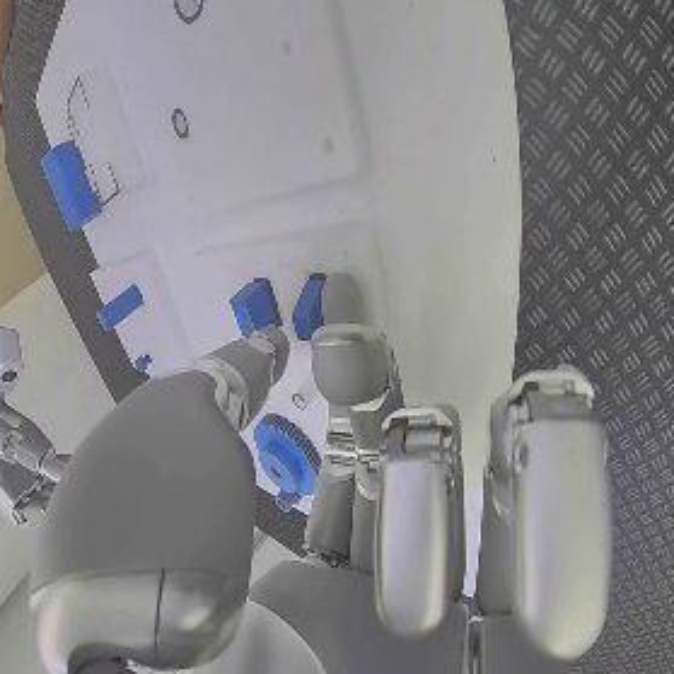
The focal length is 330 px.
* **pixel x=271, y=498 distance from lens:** 33.7cm
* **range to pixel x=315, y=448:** 21.7cm
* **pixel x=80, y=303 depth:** 42.2cm
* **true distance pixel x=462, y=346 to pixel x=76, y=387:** 161.7cm
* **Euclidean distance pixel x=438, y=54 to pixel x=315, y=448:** 19.0cm
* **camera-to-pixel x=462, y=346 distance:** 12.2cm
